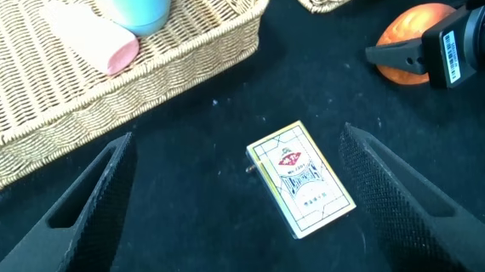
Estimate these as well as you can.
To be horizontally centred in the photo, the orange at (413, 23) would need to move left.
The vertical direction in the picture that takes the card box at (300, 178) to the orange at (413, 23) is up.
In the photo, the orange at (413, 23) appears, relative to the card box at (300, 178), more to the right.
